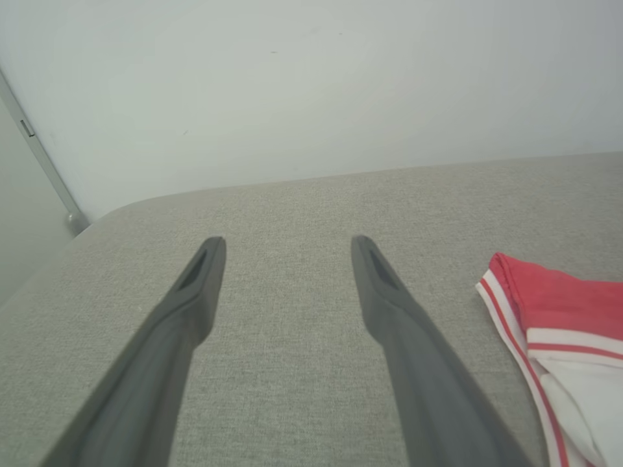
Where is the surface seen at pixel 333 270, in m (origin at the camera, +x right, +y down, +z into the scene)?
(0.019, 0.032, 0.279)

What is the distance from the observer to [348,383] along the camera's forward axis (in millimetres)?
198

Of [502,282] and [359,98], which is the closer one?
[502,282]

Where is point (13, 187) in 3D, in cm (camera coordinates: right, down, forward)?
(-61.9, -9.5, 61.2)

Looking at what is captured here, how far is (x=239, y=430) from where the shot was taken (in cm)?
18.4

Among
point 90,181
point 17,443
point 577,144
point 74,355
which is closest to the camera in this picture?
point 17,443

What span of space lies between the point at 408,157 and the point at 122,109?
1.956 ft

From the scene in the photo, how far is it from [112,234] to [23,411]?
0.783ft

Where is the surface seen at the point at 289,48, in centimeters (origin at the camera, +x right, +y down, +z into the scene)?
(-3.8, -32.8, 54.6)

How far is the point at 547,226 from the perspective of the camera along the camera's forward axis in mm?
291

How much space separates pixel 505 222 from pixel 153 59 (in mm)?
635

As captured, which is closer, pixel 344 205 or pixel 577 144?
pixel 344 205

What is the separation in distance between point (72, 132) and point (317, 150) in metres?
0.545

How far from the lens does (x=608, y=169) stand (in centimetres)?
37.0

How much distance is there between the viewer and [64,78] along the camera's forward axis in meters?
0.593

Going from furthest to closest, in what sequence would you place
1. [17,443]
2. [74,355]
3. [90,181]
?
[90,181], [74,355], [17,443]

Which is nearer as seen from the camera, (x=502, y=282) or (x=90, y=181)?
(x=502, y=282)

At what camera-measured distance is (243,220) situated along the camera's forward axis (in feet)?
1.227

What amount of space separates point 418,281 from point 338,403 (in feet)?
0.375

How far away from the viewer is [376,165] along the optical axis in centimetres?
65.3

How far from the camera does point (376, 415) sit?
182 millimetres

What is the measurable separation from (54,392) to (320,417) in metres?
0.193

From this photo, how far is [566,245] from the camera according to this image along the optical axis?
0.268 m
